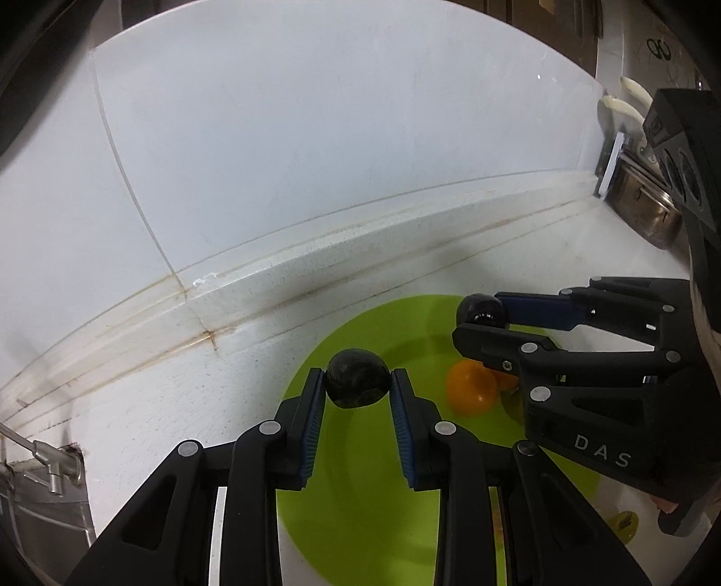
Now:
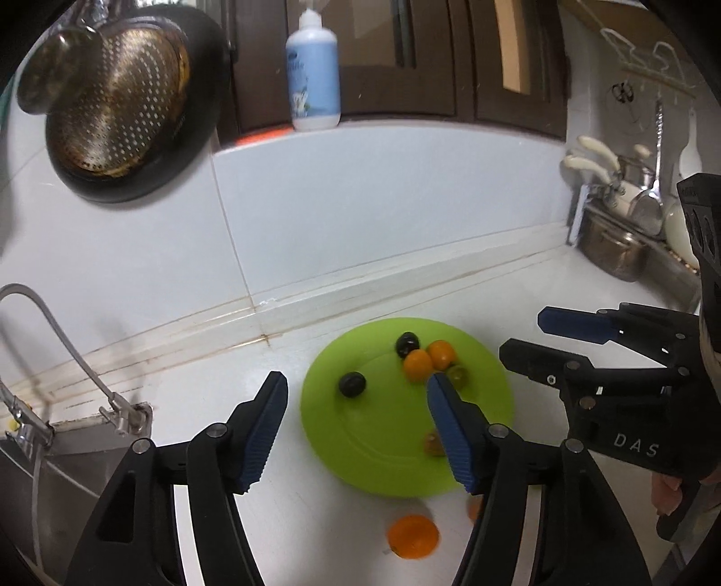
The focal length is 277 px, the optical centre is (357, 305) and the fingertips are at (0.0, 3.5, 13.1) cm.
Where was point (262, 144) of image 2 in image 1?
[163, 16]
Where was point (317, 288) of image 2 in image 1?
[280, 251]
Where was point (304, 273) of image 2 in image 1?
[255, 229]
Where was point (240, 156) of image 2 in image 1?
[135, 40]
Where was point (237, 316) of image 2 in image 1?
[164, 308]
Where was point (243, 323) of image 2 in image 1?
[174, 318]
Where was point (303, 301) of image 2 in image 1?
[259, 275]
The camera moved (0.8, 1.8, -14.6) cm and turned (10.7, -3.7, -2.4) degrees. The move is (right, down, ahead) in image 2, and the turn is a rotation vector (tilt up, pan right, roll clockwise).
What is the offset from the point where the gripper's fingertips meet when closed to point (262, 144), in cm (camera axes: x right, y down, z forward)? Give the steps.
Same point in image 1: (163, 16)
Lens distortion: too large to triangulate
Depth ≈ 24.1 cm
Right of the camera ≈ -9.9 cm
Down from the camera ≈ -16.8 cm
From the fingertips = (right, down, depth) - fingertips = (-9.9, -16.8, 24.1) - (0.0, 3.5, 13.1) = (-9.9, -20.3, 11.0) cm
Between the fingers? no
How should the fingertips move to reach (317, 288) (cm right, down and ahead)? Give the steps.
Same point in image 1: (280, 251)
Lens distortion: too large to triangulate
Depth ≈ 37.1 cm
Right of the camera = (x - centre x) · depth / focal length = (317 - 357) · 37.1 / 277 = -5.4 cm
Down from the camera = (y - centre y) · depth / focal length = (288 - 305) · 37.1 / 277 = -2.3 cm
From the fingertips = (right, down, depth) - fingertips = (-5.4, -2.3, 37.1) - (0.0, 3.5, 13.1) = (-5.4, -5.8, 24.0) cm
Between the fingers? no
